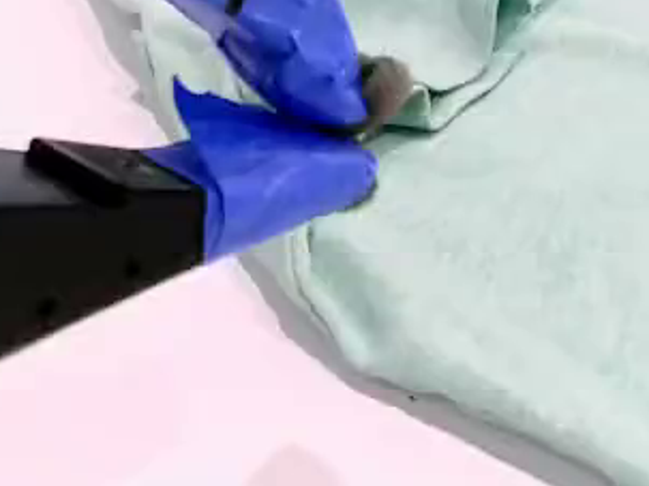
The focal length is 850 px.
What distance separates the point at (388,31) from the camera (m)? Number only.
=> 0.192
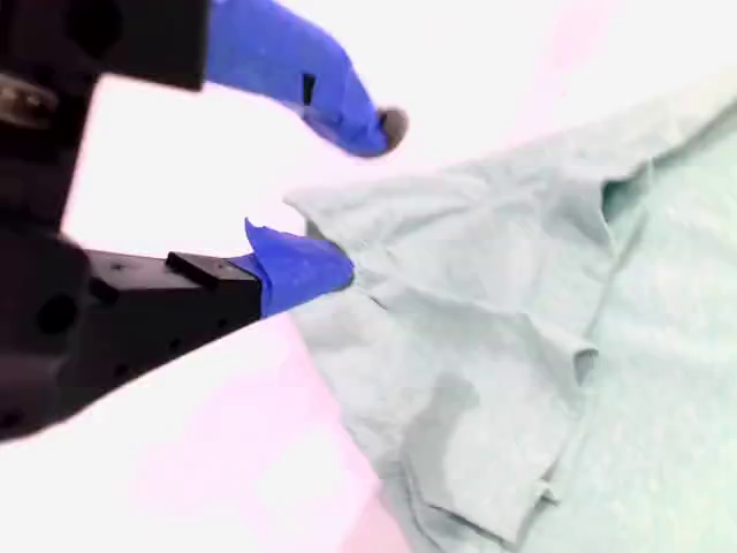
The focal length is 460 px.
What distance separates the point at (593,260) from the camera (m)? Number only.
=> 0.157
